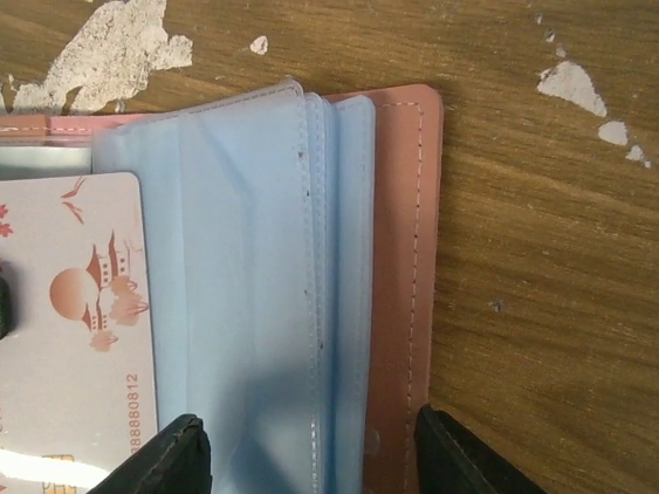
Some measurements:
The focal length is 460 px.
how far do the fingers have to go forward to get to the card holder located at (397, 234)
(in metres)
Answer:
approx. 0.017 m
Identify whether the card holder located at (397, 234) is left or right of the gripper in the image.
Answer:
right
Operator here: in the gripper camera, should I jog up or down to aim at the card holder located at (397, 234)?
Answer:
up
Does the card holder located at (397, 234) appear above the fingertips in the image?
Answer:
yes
